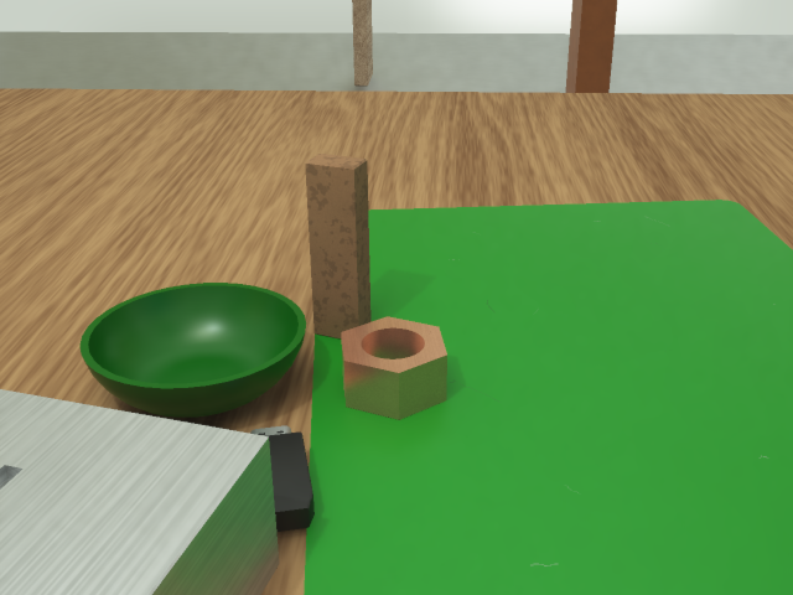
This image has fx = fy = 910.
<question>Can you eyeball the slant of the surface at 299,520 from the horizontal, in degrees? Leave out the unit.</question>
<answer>90</answer>
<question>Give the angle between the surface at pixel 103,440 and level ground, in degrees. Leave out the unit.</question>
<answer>0</answer>
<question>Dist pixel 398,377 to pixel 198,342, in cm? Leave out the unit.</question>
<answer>10.0</answer>
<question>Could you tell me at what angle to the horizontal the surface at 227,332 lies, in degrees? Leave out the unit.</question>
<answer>44</answer>
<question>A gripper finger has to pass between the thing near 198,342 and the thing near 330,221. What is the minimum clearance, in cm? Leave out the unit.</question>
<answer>1.5</answer>
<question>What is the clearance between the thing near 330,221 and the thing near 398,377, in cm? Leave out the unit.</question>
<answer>1.9</answer>
